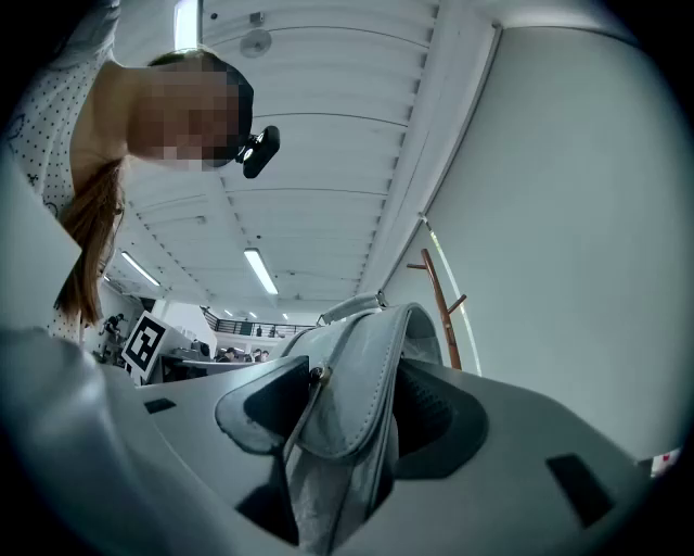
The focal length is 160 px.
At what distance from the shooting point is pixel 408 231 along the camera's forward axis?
169.7 cm

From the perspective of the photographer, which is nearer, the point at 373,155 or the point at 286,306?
the point at 373,155

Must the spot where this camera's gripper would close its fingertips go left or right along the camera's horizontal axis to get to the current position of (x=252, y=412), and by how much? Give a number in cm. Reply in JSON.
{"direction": "left", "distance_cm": 3.1}

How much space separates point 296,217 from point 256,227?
58.2 centimetres

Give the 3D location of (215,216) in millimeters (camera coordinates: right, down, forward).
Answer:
(-1695, -800, 1706)

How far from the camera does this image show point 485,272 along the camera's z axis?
80.3 cm

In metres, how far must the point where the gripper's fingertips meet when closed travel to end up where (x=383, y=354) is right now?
0.035

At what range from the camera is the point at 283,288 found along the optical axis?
3.281m

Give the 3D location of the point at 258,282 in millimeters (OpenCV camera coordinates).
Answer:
(-1777, 82, 3069)

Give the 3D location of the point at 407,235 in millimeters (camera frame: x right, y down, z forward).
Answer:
(669, -487, 1738)

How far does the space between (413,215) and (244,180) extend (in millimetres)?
1784

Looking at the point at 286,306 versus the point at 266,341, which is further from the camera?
the point at 266,341

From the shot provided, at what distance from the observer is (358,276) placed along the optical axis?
3.007 metres

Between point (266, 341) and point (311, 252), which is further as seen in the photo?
point (266, 341)

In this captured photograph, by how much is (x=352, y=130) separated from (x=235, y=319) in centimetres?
543.2

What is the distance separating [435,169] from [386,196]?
62.5 cm

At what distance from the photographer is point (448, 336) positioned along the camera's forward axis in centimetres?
50.5

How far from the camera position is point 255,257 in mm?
1943

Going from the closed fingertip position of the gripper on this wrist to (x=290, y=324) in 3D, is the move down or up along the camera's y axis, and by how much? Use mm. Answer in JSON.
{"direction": "down", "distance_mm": 1135}

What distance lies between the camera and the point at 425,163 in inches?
44.22

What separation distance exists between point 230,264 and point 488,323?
3.420m

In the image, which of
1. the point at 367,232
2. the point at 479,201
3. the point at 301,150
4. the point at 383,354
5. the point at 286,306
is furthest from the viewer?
the point at 286,306

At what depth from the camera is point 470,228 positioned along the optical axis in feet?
3.000

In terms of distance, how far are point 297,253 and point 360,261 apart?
99.4 centimetres

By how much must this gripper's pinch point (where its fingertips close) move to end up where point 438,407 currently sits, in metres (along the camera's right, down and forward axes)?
(0.045, 0.001, -0.054)

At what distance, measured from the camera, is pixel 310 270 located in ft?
9.195

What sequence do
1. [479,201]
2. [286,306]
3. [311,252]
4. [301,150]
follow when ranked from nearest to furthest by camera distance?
1. [479,201]
2. [301,150]
3. [311,252]
4. [286,306]
